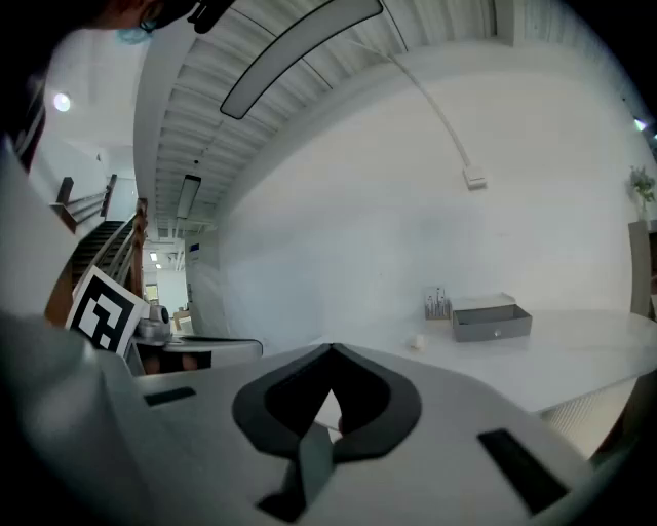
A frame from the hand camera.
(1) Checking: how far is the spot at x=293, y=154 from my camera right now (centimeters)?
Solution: approx. 111.9 centimeters
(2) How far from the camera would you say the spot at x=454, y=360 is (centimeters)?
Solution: approx. 29.5 centimeters
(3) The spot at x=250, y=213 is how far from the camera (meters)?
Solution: approx. 1.498 meters
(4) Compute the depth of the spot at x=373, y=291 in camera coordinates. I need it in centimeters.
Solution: approx. 77.8 centimeters
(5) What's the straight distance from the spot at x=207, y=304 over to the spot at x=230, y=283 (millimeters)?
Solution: approx. 908 millimeters
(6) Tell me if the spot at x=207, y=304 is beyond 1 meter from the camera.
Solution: yes
